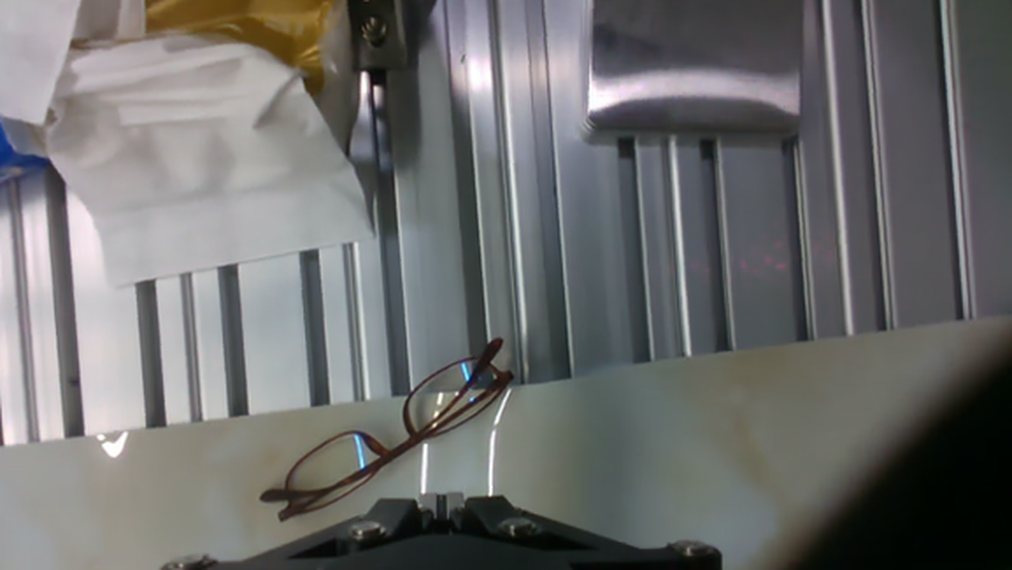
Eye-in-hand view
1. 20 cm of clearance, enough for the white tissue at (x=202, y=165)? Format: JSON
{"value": true}
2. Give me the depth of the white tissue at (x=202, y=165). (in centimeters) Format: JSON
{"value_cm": 36.1}
